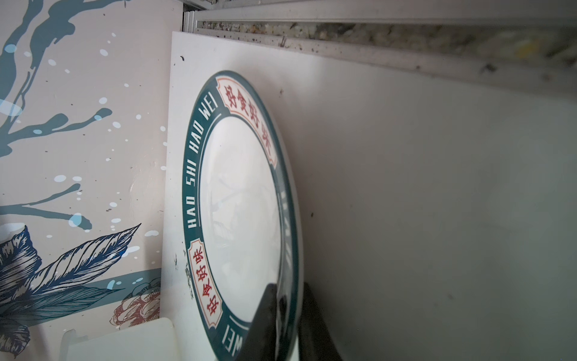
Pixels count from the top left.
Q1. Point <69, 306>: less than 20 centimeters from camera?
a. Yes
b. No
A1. b

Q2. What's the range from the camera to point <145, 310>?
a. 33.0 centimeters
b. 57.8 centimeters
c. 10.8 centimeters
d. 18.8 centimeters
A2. b

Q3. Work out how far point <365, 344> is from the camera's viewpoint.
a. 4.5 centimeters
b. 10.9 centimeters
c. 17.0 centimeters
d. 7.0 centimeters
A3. d

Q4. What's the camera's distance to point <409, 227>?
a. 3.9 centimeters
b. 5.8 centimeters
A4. b

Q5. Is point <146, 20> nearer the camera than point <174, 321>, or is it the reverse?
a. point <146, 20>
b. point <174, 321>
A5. a

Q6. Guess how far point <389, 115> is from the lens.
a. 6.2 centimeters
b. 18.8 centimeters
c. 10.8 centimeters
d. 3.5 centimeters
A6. a

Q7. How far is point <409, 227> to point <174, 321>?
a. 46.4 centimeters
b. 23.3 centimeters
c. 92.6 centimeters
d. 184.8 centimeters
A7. a

